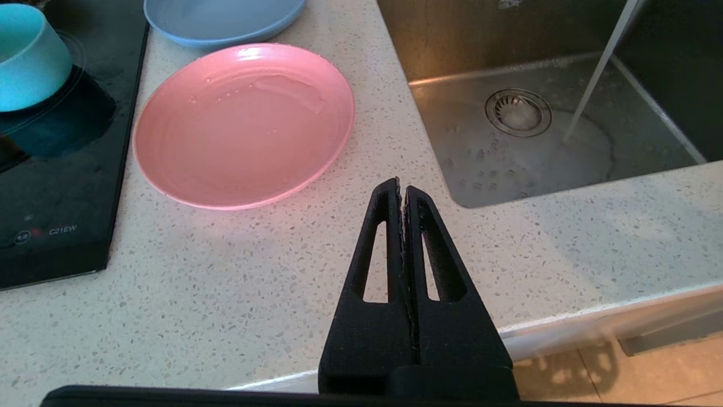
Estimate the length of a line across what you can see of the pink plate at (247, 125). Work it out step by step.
True size ≈ 20.0 cm
Opposite edges: (138, 162), (351, 91)
Apparent size = √((351 - 138)² + (162 - 91)²) = 225 px
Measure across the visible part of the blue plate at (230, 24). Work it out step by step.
True size ≈ 15.4 cm
Opposite edges: (151, 24), (290, 24)
Apparent size = 290 - 151 = 139 px
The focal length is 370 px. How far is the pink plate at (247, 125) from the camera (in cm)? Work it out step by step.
Distance from the camera = focal length × true size / apparent size = 370 × 20.0 / 225 = 32.9 cm
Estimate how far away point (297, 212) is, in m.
0.31
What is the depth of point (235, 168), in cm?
33.9
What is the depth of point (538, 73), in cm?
71.2
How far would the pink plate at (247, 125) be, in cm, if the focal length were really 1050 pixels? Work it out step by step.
Distance from the camera = focal length × true size / apparent size = 1050 × 20.0 / 225 = 93.3 cm
